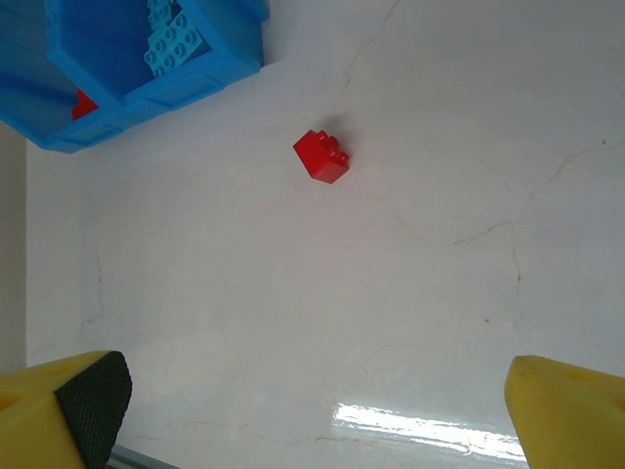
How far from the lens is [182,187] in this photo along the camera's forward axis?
399 millimetres

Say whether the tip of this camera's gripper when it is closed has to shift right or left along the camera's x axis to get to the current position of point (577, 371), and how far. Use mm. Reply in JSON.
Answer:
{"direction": "right", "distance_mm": 55}

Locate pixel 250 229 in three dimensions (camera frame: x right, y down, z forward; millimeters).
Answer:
(-55, -5, 349)

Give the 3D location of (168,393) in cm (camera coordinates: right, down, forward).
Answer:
(-15.0, 16.7, 40.2)

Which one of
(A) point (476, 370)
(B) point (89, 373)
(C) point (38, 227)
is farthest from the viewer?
(C) point (38, 227)

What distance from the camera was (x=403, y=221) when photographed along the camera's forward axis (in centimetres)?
27.5

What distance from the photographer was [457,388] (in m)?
0.253

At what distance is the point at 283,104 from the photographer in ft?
1.095

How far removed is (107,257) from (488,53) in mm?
450

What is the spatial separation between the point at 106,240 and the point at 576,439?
49.9cm

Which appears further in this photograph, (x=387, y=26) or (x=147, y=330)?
(x=147, y=330)

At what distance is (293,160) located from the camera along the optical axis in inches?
12.88

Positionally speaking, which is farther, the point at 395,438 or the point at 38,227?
the point at 38,227

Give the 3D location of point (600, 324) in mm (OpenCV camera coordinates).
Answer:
(163, 51, 214)

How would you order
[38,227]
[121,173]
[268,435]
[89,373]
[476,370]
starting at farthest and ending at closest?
[38,227]
[121,173]
[268,435]
[476,370]
[89,373]

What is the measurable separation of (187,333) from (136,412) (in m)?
0.130

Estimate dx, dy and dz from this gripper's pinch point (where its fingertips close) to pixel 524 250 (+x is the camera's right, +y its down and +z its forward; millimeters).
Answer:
(130, -24, 141)

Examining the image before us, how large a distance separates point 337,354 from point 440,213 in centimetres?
13.3

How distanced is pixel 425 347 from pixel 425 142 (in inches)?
5.62

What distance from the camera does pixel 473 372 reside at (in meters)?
0.248

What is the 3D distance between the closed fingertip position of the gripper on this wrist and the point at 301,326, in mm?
228

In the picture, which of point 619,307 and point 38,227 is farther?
point 38,227

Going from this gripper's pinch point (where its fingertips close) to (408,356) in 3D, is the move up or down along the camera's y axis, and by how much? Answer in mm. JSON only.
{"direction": "down", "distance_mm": 52}

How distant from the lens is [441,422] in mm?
257

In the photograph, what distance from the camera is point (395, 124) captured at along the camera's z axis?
280mm

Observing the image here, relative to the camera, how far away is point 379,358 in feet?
0.924

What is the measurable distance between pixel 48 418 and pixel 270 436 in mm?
300
